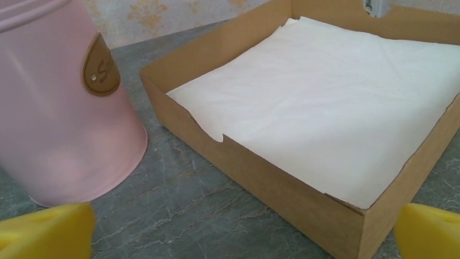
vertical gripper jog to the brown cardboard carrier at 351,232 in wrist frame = Down: 4.1cm.
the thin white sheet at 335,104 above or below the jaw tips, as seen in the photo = Above.
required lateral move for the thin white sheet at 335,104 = Right.
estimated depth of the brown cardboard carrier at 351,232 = 13.8cm.
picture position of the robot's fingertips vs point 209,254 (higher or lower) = Higher.
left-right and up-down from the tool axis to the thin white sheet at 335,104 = Right: 6.9cm; down: 2.6cm.
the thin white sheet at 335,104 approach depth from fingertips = 13.8cm.
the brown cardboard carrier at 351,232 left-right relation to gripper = Right.
